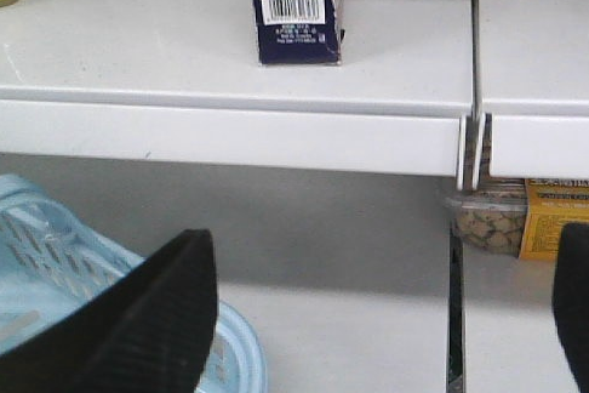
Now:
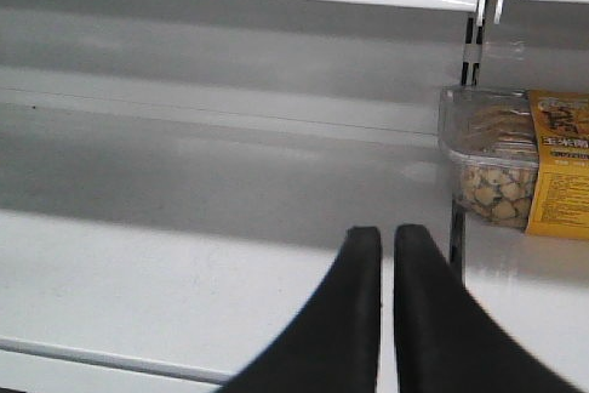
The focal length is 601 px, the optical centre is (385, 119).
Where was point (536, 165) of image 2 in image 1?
[525, 206]
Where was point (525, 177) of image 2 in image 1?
[515, 215]
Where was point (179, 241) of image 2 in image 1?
hidden
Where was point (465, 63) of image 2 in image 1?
hidden
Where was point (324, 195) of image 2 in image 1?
[330, 229]
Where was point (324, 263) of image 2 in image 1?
[336, 305]
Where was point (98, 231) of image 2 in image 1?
hidden
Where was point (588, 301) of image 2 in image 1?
hidden
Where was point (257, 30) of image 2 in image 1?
hidden
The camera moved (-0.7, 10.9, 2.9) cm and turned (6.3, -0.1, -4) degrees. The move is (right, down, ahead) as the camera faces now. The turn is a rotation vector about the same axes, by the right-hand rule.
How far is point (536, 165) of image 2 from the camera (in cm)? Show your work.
In image 1: (525, 206)
Lens distortion: small
Without the rotation = (525, 206) rotated by (-6.3, 0.1, 4) degrees = (520, 285)
Shift in y = 285 - 165 = 120 px
Pixels from centre = 285 - 119 = 166 px
Depth = (focal length × move down - pixels from centre × move ahead) / shift = (601 × 10.9 - 166 × 2.9) / 120 = (6550.9 - 481.4) / 120 = 6069.5 / 120 = 50.6 cm
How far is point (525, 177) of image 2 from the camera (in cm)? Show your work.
In image 1: (515, 215)
Lens distortion: small
Without the rotation = (515, 215) rotated by (-6.3, 0.1, 4) degrees = (510, 293)
Shift in y = 293 - 177 = 116 px
Pixels from centre = 293 - 119 = 174 px
Depth = (focal length × move down - pixels from centre × move ahead) / shift = (601 × 10.9 - 174 × 2.9) / 116 = (6550.9 - 504.6) / 116 = 6046.3 / 116 = 52.1 cm
